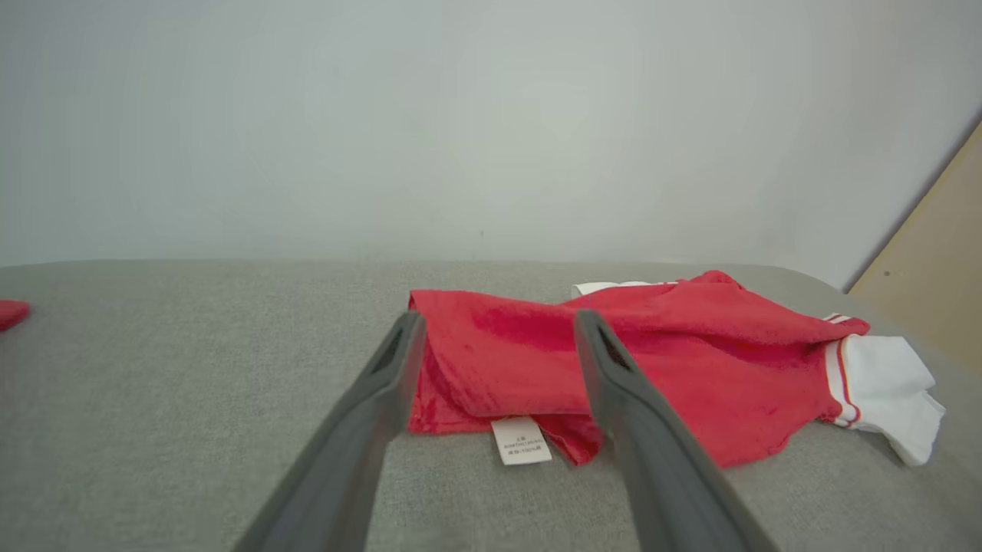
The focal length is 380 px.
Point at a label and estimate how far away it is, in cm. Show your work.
Position in the image: (521, 440)
Edges: (496, 446), (543, 436)
Apparent span = sqrt((543 - 496)^2 + (446 - 436)^2) = 48 px
Real span ≈ 2.7 cm
Distance from the camera = focal length * real span / apparent span = 380 * 2.7 / 48 = 21.4 cm
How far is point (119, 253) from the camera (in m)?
0.502
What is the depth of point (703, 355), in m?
0.263
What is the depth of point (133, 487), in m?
0.153
